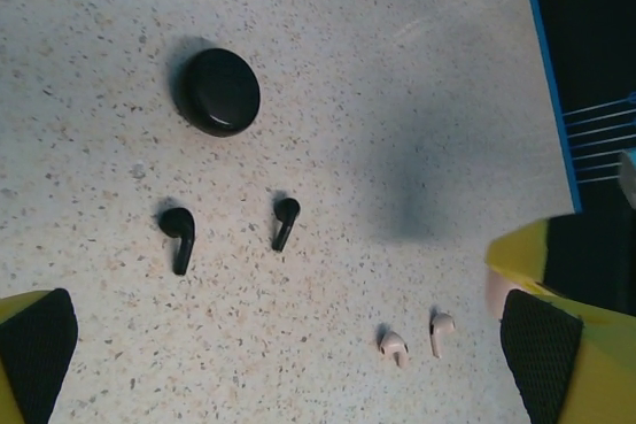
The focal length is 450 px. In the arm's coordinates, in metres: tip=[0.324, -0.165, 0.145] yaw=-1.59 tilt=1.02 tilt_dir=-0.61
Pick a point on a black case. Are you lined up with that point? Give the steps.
Black case: at (220, 93)
Going straight down, the gripper lands at: (80, 306)
Error right in the picture ≈ 0.050 m
Error up in the picture ≈ 0.107 m
Picture right, in the arm's axes = (cos(yaw), sin(yaw)) = (cos(-1.59), sin(-1.59)) = (-0.019, -1.000)
Picture up, in the arm's axes = (-sin(yaw), cos(yaw)) = (1.000, -0.019)
Move = error right * picture right + error up * picture up = 0.050 * (-0.019, -1.000) + 0.107 * (1.000, -0.019) = (0.106, -0.052) m
New position = tip + move = (0.324, -0.165) + (0.106, -0.052) = (0.430, -0.217) m
Length of the move = sqrt(0.106^2 + (-0.052)^2) = 0.118 m
Lined up (within 0.02 m)? 0.118 >= 0.02, so no
